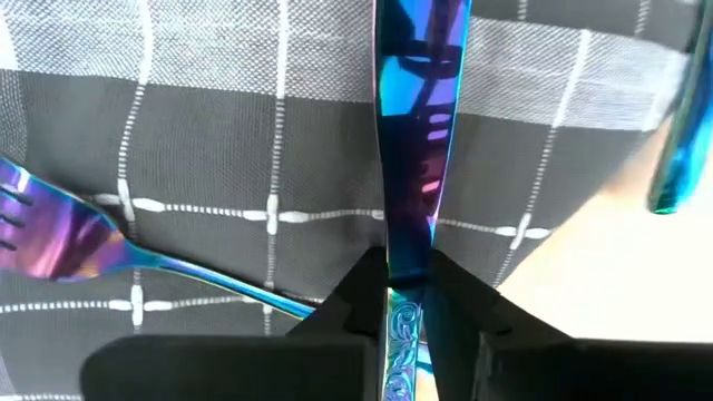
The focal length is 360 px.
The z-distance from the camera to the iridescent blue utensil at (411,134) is 8.4 cm.
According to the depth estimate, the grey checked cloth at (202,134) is 8.7 cm from the camera.
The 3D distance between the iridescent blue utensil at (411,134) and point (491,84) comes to 2.4 cm.
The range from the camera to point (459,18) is 7.6 cm.
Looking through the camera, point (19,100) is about 8.6 cm away.
